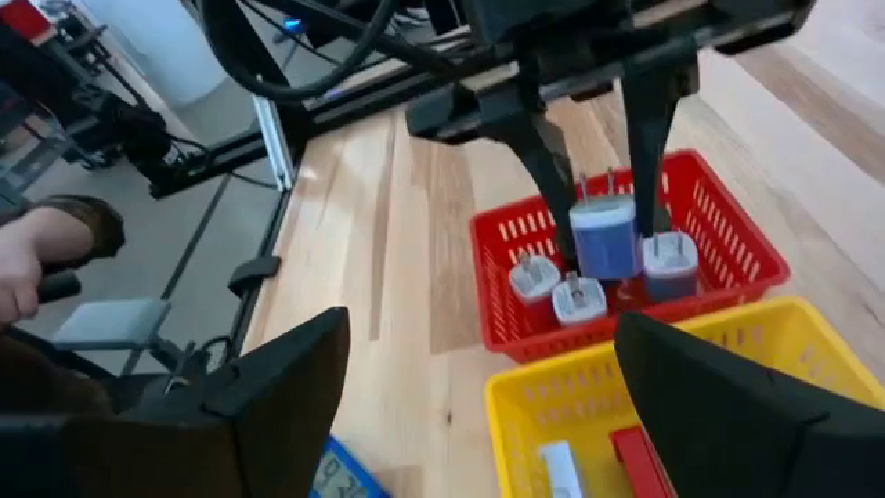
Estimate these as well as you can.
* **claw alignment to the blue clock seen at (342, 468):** 0.074 meters left, 0.169 meters down
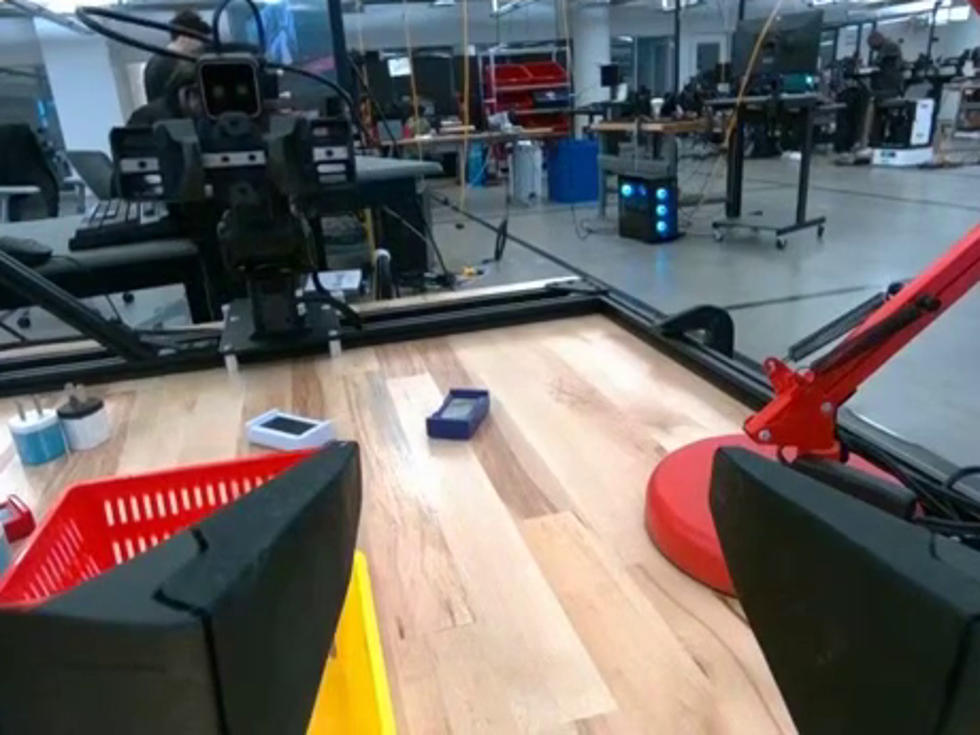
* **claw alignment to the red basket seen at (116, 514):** 0.215 meters left, 0.166 meters down
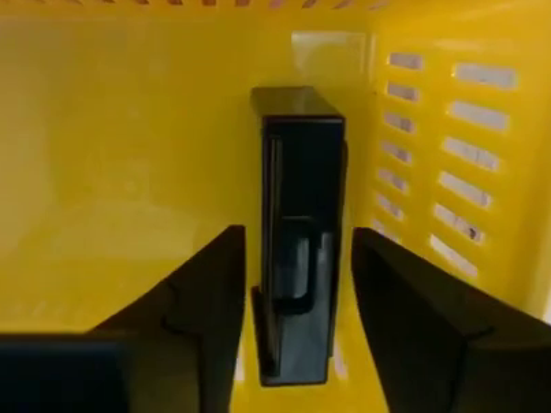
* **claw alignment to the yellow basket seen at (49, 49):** 0.061 meters left, 0.045 meters up
